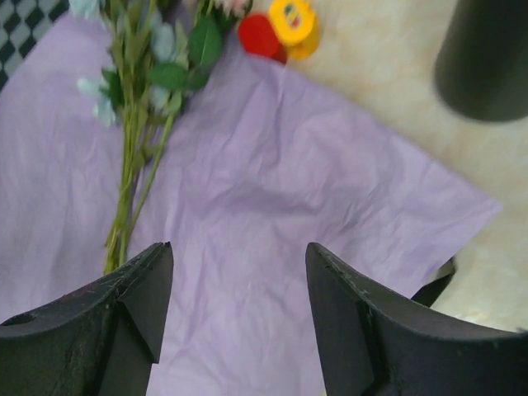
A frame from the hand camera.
- From the fingertips, how far forward (along the gripper axis) is the purple paper at (288,173)?
- To be level with the purple paper at (288,173), the gripper must still advance 157 mm.
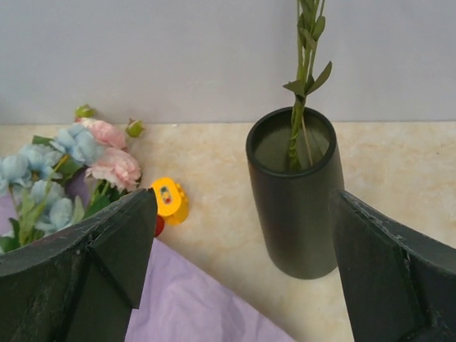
- From the fingertips, how far forward (along the gripper axis) is the purple paper at (191,309)?
- To be level with the purple paper at (191,309), the gripper must still advance 32 mm.
